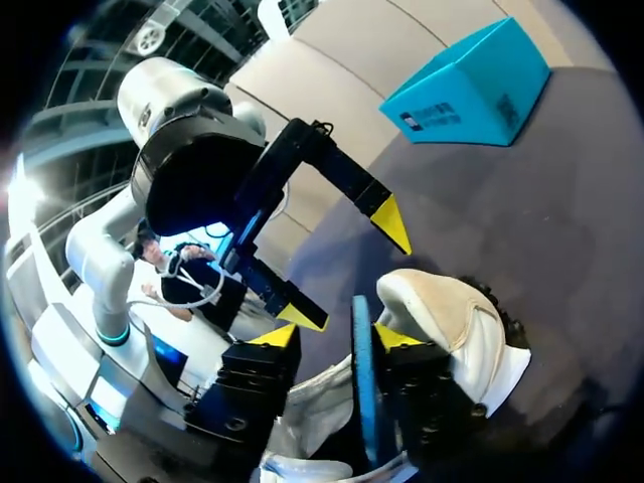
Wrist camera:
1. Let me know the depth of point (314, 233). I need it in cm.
Somewhere near 82.3 cm.
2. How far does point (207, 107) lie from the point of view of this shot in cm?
Around 12.1 cm.
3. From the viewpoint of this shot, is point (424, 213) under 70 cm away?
Yep
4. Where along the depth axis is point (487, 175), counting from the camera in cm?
Somewhere near 22.4 cm.
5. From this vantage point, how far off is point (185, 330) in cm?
It's roughly 197.2 cm from the lens.
